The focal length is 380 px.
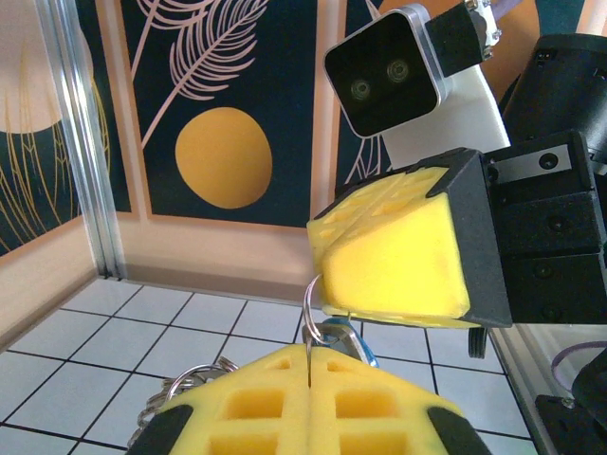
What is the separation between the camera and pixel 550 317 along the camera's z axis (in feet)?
0.434

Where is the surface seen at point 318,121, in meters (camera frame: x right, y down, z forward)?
(0.027, -0.174, 0.603)

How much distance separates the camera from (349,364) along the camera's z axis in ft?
0.264

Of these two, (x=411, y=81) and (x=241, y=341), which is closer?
(x=411, y=81)

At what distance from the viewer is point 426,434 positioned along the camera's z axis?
0.187 feet

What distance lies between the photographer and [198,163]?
0.666 m

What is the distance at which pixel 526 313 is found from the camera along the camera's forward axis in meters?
0.136

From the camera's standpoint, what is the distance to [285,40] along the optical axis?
56.1 centimetres

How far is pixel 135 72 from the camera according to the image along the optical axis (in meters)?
0.617

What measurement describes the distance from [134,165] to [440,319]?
693mm

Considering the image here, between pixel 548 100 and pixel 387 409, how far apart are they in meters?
0.187

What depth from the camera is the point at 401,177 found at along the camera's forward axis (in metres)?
0.138

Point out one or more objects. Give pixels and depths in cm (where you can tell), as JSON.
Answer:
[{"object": "keyring", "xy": [305, 309]}, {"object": "key", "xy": [353, 339], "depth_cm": 9.9}]

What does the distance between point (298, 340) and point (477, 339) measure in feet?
1.353

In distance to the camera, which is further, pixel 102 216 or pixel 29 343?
pixel 102 216

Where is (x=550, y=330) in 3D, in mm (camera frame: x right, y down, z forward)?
(406, 164, 606)

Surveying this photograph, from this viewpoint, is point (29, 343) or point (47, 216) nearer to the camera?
point (29, 343)

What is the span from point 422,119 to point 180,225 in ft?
2.045
